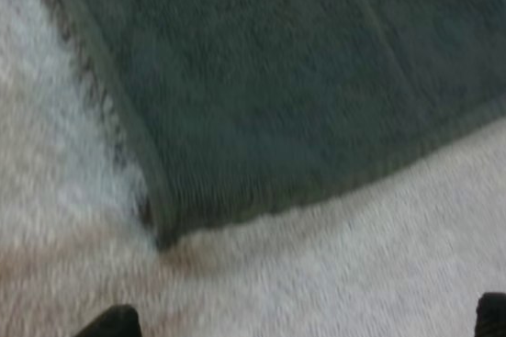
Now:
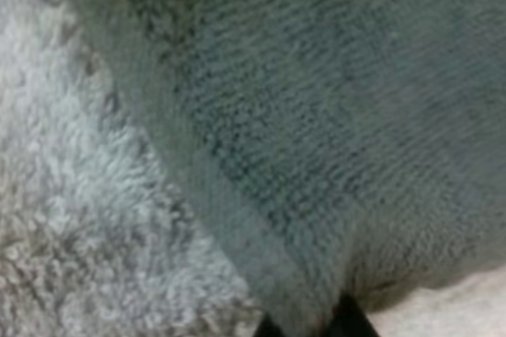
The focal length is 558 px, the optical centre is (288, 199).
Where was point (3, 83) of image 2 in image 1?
[41, 79]
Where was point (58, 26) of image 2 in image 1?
[67, 58]
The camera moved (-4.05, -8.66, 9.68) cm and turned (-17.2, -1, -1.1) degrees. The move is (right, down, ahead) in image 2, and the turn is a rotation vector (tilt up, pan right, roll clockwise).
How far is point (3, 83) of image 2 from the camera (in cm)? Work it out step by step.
In image 1: (41, 79)
Lens distortion: small
Corrected for the turn = (41, 79) rotated by (17.2, 1, 1.1) degrees = (28, -118)
Shift in y = -118 − 83 = -201 px
Pixels from centre = -118 − 199 = -317 px
Depth = (focal length × move down − pixels from centre × move ahead) ÷ shift = (558 × (-8.66) − (-317) × 9.68) ÷ (-201) = (-4832.28 − (-3068.56)) ÷ (-201) = -1763.72 ÷ (-201) = 8.8 cm
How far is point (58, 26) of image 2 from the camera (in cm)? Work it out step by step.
In image 1: (67, 58)
Lens distortion: small
Corrected for the turn = (67, 58) rotated by (17.2, 1, 1.1) degrees = (54, -144)
Shift in y = -144 − 26 = -170 px
Pixels from centre = -144 − 199 = -343 px
Depth = (focal length × move down − pixels from centre × move ahead) ÷ shift = (558 × (-8.66) − (-343) × 9.68) ÷ (-170) = (-4832.28 − (-3320.24)) ÷ (-170) = -1512.04 ÷ (-170) = 8.9 cm
